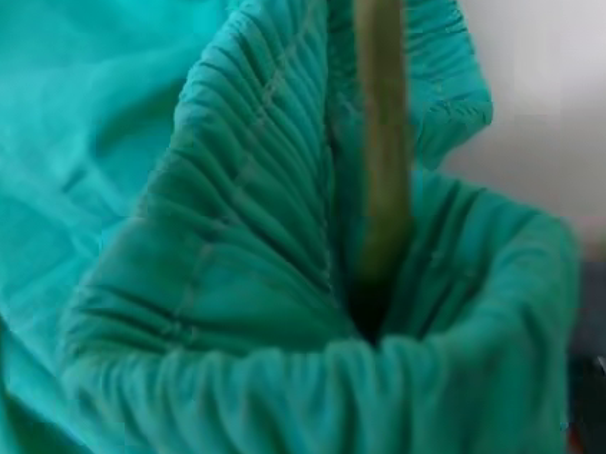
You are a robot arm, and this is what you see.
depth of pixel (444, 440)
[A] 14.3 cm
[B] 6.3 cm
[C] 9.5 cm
B
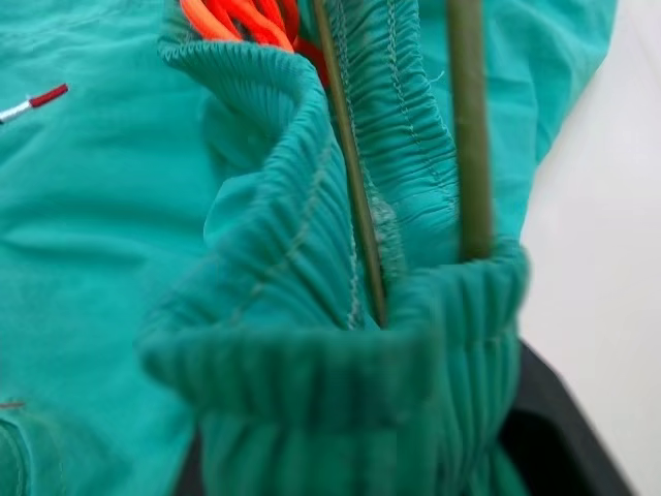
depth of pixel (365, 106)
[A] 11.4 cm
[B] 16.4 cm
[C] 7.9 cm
A
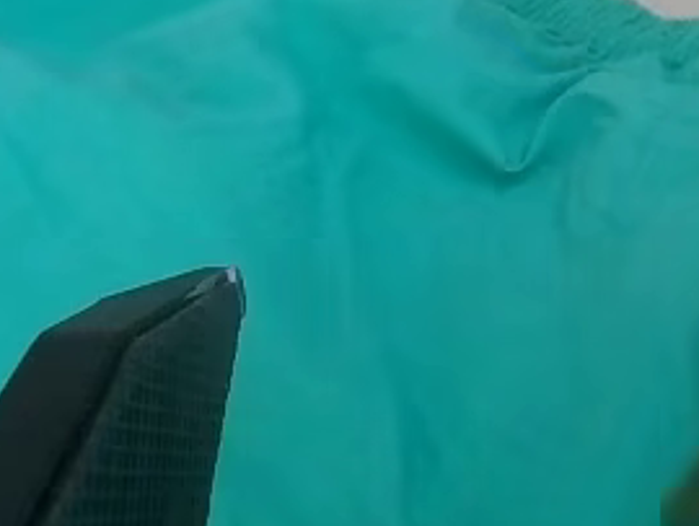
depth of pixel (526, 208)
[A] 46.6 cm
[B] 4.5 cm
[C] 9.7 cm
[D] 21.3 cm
D
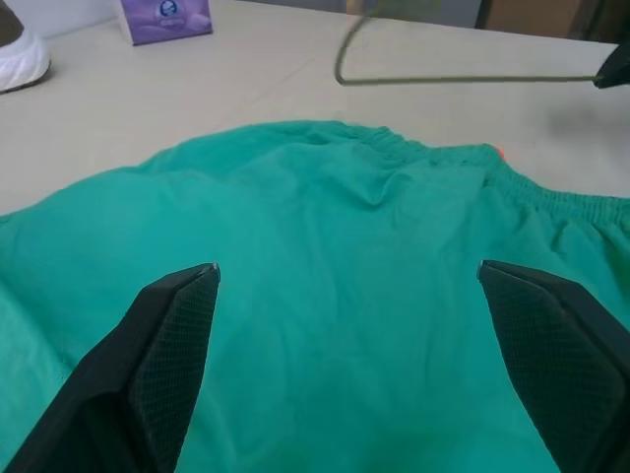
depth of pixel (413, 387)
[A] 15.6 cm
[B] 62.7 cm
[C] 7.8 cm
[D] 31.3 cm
A
